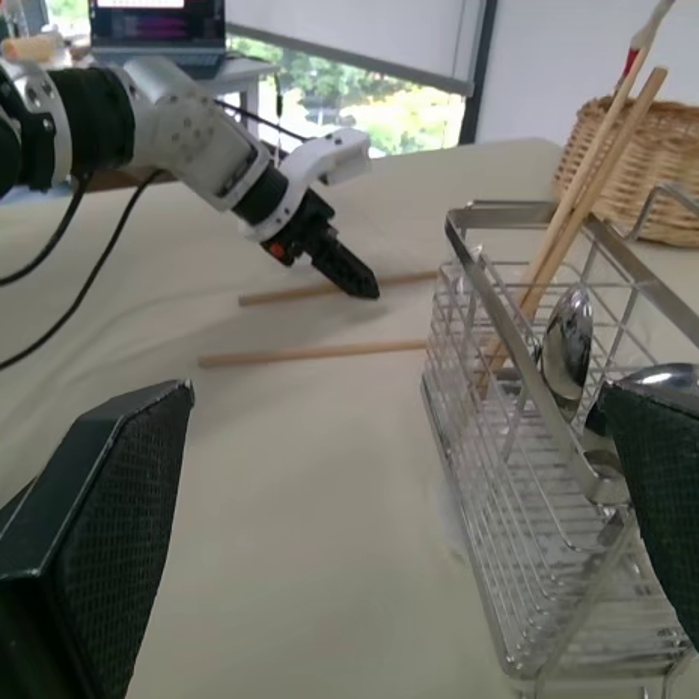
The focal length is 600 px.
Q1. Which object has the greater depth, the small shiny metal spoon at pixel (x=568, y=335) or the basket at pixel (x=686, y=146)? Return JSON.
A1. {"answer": "basket"}

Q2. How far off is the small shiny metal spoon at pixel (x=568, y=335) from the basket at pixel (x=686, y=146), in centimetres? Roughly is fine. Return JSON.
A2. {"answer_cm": 49}

